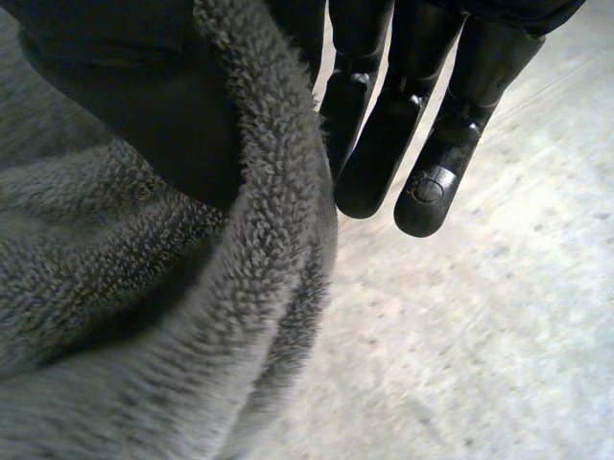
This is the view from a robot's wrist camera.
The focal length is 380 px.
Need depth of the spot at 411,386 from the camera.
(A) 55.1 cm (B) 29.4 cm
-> A
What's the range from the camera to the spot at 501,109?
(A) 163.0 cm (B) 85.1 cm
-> B
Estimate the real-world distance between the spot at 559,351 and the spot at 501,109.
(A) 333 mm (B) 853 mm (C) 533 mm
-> C
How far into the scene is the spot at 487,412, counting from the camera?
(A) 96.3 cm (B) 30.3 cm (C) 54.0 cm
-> C
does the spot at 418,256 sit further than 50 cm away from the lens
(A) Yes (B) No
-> A
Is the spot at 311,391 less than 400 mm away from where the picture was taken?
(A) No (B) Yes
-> A
